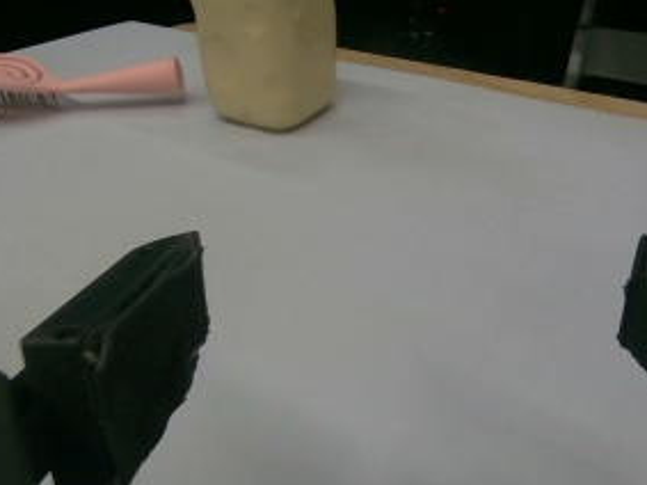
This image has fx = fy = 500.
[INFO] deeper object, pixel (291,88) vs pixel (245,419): pixel (291,88)
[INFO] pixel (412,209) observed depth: 11.3 inches
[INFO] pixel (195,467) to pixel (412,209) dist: 7.0 inches
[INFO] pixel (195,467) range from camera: 6.7 inches
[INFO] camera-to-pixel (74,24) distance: 46.7 inches
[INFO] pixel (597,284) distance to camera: 9.0 inches
